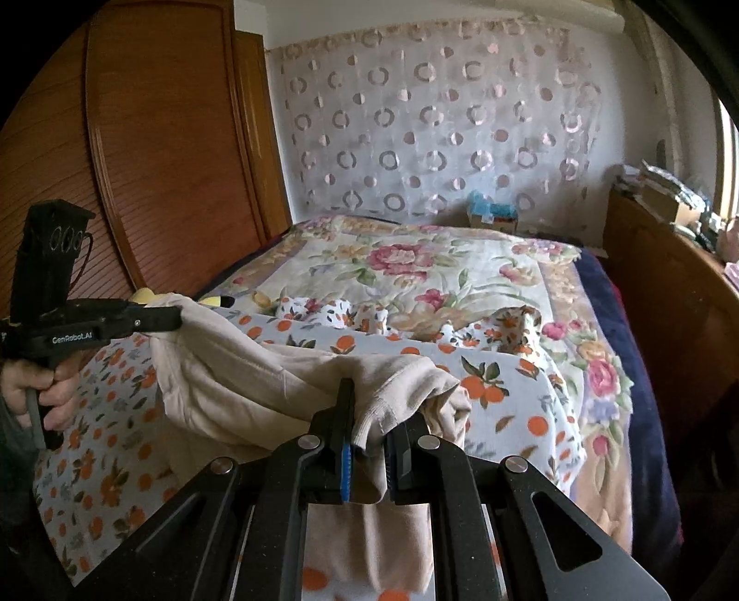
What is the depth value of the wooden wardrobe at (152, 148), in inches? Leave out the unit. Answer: 24.5
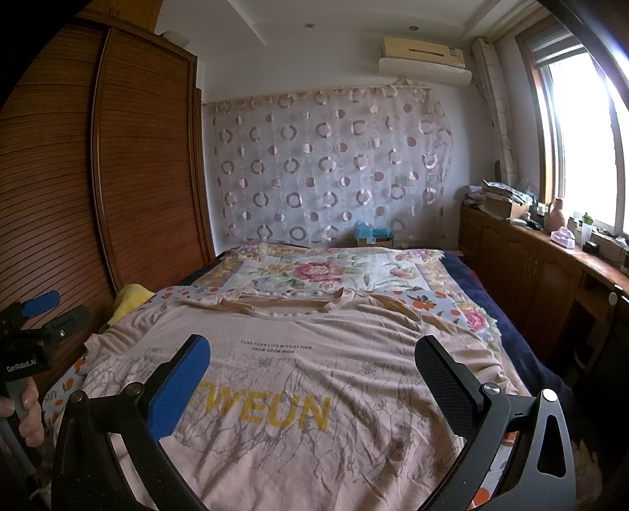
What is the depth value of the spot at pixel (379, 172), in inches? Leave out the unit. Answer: 75.2
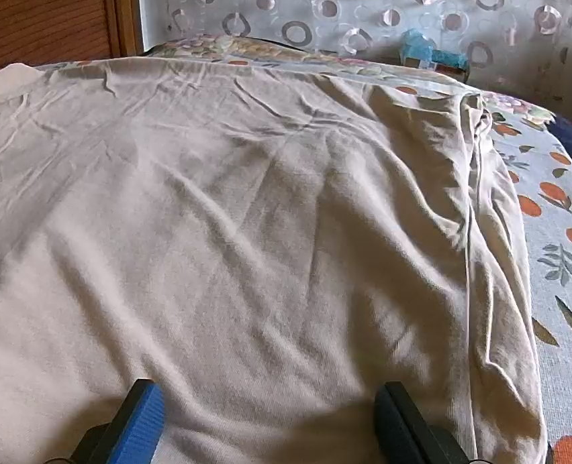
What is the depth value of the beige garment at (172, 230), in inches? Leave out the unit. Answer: 6.8
